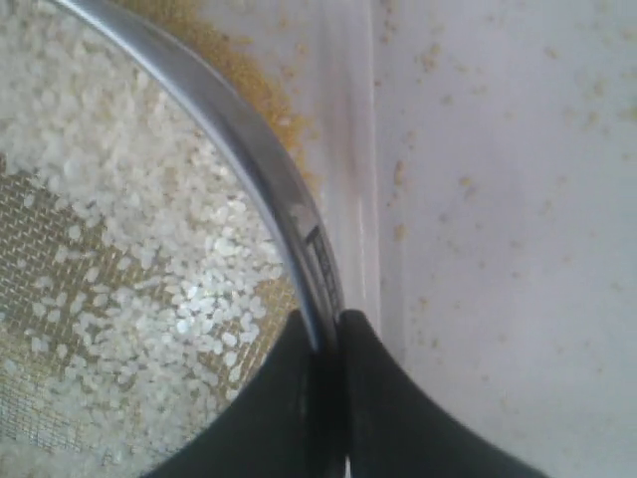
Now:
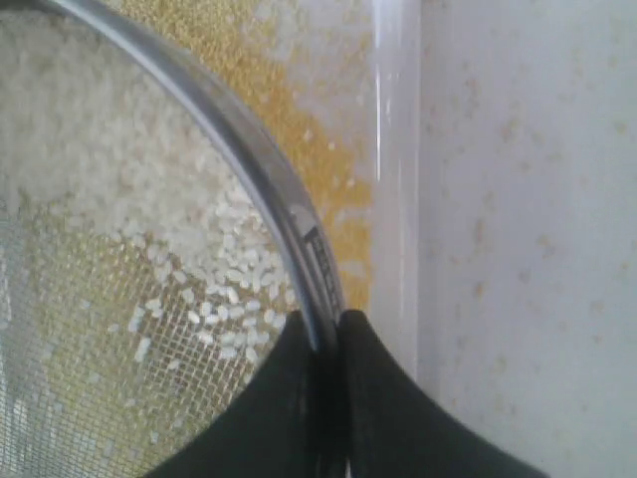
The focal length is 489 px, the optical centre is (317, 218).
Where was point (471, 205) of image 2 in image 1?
[390, 148]
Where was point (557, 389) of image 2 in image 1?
[479, 325]
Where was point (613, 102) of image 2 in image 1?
[544, 26]
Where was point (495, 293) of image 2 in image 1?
[417, 238]
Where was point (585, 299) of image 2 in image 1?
[507, 240]
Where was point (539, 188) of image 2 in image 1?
[463, 127]
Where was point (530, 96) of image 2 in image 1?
[452, 20]
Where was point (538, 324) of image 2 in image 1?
[461, 266]
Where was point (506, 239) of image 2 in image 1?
[427, 183]
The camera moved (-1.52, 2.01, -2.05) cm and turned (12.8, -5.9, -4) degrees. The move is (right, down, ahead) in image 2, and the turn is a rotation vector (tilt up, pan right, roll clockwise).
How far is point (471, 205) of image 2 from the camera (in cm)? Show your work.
In image 1: (390, 148)
Lens distortion: small
Without the rotation = (390, 148) rotated by (-12.8, 5.9, 4) degrees = (443, 265)
Parallax in y = 265 − 205 = 60 px
Pixels from centre = 265 − 218 = 47 px
Depth = (focal length × move down − pixels from centre × move ahead) ÷ parallax = (489 × 2.01 − 47 × (-2.05)) ÷ 60 = (982.89 − (-96.35)) ÷ 60 = 1079.24 ÷ 60 = 18.0 cm
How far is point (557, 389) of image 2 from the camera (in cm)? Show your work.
In image 1: (479, 325)
Lens distortion: small
Without the rotation = (479, 325) rotated by (-12.8, 5.9, 4) degrees = (541, 470)
Parallax in y = 470 − 389 = 81 px
Pixels from centre = 470 − 218 = 252 px
Depth = (focal length × move down − pixels from centre × move ahead) ÷ parallax = (489 × 2.01 − 252 × (-2.05)) ÷ 81 = (982.89 − (-516.6)) ÷ 81 = 1499.49 ÷ 81 = 18.5 cm
